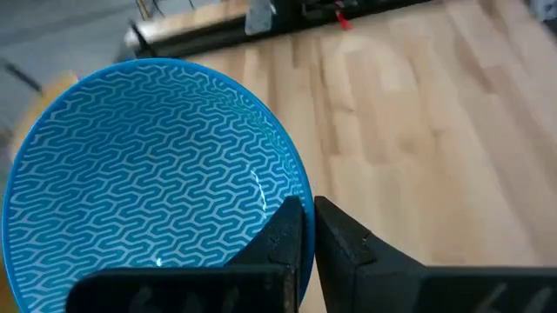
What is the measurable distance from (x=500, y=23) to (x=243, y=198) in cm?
50.5

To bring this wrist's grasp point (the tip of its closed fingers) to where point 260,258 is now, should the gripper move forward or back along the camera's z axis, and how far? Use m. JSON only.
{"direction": "back", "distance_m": 0.048}

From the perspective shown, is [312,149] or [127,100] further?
[312,149]

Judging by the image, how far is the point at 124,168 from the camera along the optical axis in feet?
0.45

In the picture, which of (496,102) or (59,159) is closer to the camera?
(59,159)

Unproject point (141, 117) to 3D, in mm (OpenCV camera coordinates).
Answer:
(-66, -20, 132)

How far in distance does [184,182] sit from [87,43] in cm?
311.2

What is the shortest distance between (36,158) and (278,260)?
0.13 meters

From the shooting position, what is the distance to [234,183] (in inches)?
5.26

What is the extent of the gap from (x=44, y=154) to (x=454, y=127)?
400 millimetres

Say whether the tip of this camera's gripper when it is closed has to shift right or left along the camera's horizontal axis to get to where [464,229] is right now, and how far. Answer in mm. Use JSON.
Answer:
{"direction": "right", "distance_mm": 182}

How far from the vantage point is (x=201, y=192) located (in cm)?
13.6

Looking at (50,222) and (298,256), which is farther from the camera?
(50,222)

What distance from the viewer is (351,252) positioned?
64 mm

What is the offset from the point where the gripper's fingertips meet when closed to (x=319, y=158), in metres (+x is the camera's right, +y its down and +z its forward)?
(0.042, -0.020, 0.267)

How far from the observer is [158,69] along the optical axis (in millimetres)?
120

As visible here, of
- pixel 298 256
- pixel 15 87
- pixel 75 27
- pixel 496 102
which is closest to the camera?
pixel 298 256

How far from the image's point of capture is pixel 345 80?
0.44 meters

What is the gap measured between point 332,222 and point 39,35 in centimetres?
390.6

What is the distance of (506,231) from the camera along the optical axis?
0.928 feet

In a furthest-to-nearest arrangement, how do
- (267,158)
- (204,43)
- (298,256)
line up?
(204,43)
(267,158)
(298,256)

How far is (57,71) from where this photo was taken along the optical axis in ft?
7.84

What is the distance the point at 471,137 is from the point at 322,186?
0.19m

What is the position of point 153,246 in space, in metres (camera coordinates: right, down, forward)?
(-0.061, 0.042, 0.134)

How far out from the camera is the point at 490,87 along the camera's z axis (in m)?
0.37

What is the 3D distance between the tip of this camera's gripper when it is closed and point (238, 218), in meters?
0.04

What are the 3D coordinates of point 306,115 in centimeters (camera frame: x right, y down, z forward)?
(3.8, -6.6, 41.9)
